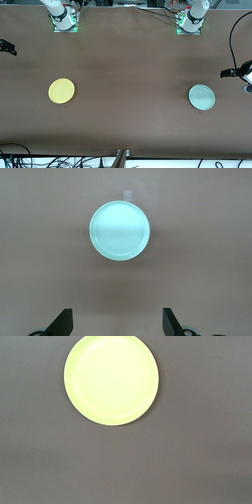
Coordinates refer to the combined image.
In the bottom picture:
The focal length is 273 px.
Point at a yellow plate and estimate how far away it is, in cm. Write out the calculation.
Position in the image: (112, 376)
Edges: (63, 377), (158, 377)
Apparent span = 158 - 63 = 95 px
Real span ≈ 18.6 cm
Distance from the camera = focal length * real span / apparent span = 273 * 18.6 / 95 = 53.5 cm
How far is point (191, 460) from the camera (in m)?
0.57
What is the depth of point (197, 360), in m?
0.53
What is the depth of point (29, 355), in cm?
53.6
